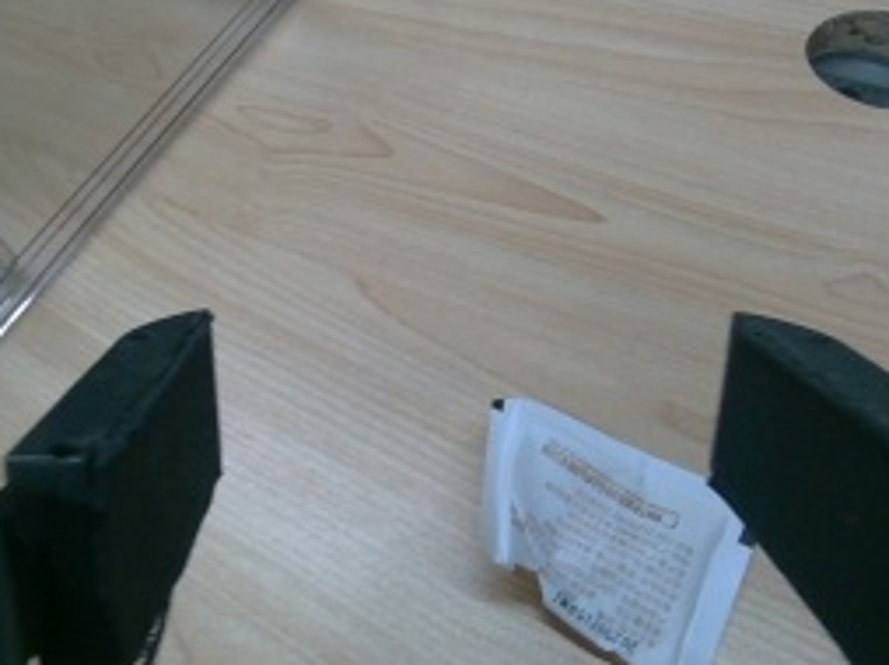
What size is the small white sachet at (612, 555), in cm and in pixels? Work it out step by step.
Real size ≈ 5.9 cm
Opposite edges: (485, 497), (730, 609)
Size in the image = √((730 - 485)² + (609 - 497)²) = 269 px
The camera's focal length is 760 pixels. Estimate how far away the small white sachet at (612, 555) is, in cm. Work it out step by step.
Depth = focal length · real size / size in the image = 760 · 5.9 / 269 = 16.7 cm
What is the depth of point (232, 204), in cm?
24.6
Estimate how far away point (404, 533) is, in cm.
18.4
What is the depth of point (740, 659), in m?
0.162
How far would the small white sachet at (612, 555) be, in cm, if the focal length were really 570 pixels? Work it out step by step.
Depth = focal length · real size / size in the image = 570 · 5.9 / 269 = 12.5 cm
